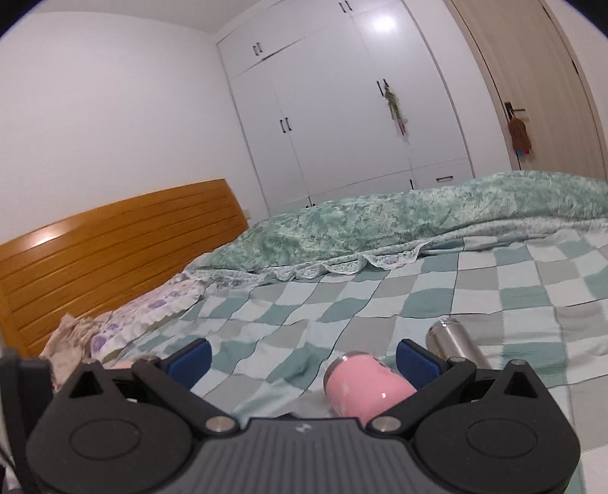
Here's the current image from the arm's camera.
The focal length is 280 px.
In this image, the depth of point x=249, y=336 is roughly 64.8 centimeters.
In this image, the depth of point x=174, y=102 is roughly 166.9 centimeters.
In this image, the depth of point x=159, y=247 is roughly 143.1 centimeters.
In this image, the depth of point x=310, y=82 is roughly 185.1 centimeters.
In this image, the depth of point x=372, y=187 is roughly 197.9 centimeters.
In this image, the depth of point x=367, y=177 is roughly 196.5 centimeters.
